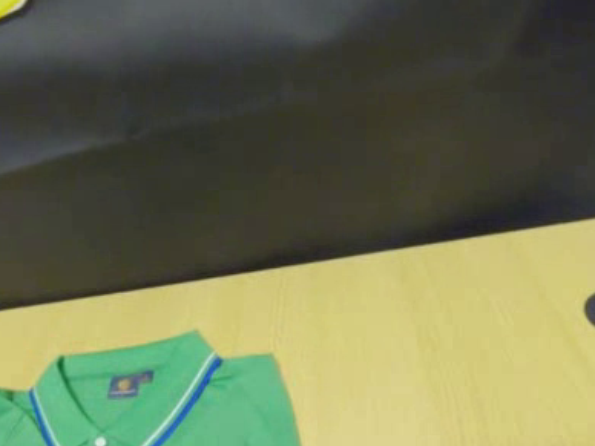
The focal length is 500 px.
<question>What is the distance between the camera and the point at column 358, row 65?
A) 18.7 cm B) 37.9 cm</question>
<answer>B)</answer>
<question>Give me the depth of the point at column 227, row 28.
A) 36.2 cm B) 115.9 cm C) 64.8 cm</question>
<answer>A)</answer>
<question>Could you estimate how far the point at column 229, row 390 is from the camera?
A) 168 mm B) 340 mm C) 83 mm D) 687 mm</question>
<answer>B)</answer>
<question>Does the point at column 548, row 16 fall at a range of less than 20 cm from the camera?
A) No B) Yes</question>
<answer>A)</answer>
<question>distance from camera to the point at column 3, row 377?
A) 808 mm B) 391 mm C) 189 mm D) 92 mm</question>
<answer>B)</answer>
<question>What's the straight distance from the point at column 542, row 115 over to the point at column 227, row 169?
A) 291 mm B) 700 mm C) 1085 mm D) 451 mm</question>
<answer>A)</answer>
